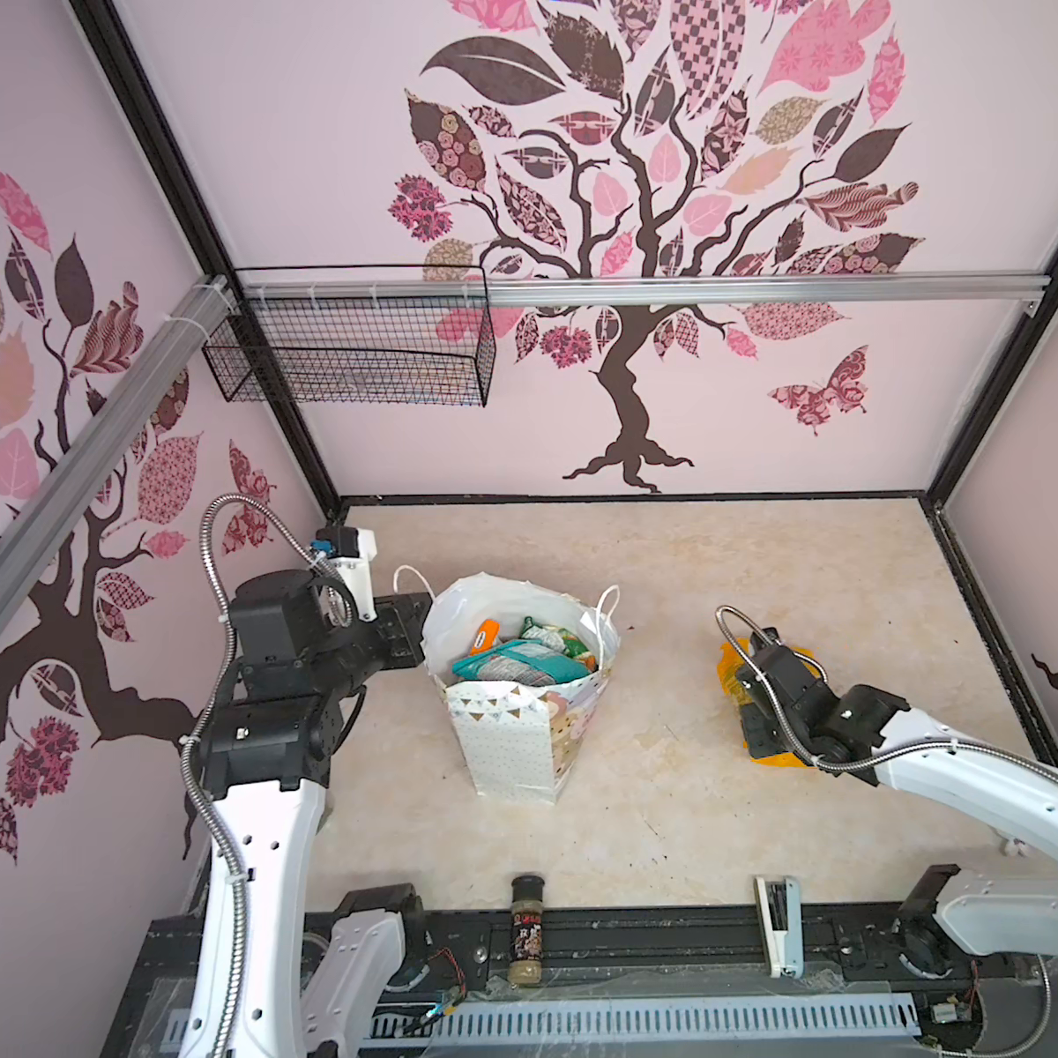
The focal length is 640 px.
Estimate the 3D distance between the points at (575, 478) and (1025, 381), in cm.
77.9
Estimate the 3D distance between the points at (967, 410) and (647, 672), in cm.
74.4
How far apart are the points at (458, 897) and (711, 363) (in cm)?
87.4
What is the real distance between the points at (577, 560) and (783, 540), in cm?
37.8
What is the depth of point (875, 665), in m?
1.006
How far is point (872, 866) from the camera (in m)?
0.825
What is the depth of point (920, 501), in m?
1.250
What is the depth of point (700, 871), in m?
0.816
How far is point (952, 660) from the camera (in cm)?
102.1
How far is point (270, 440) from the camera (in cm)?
107.2
